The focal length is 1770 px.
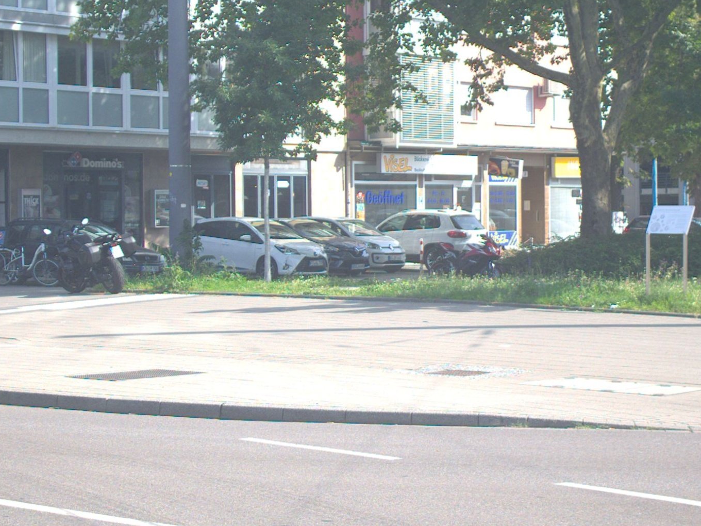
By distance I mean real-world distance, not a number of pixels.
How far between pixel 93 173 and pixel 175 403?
115 ft

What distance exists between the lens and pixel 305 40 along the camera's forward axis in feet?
98.3

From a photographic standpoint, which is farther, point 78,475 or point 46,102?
point 46,102

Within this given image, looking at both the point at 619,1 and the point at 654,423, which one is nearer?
the point at 654,423

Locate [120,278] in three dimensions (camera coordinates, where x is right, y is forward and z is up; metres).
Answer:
(-3.60, 27.57, -0.24)

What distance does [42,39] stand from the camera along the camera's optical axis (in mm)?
41878

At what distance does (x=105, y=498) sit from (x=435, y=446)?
263 cm

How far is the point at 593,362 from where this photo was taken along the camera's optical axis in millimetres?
15794

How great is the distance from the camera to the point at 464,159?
204 feet

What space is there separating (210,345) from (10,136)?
2715cm

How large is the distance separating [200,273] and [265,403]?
15.8 m

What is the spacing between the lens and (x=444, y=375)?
46.7ft

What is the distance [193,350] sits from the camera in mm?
16207

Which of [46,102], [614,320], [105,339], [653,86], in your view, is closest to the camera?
[105,339]

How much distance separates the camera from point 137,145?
151ft

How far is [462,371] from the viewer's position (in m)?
14.5

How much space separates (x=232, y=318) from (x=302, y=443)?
10340 mm

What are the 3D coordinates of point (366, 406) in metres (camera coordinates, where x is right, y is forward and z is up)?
(0.11, 12.42, -1.00)

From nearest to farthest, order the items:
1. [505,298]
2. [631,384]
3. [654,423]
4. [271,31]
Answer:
[654,423], [631,384], [505,298], [271,31]

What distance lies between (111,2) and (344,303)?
47.8ft

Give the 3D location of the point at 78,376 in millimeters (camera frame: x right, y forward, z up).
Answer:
(-2198, 14228, -910)

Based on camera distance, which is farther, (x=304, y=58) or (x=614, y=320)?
(x=304, y=58)

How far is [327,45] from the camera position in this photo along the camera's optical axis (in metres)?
30.6
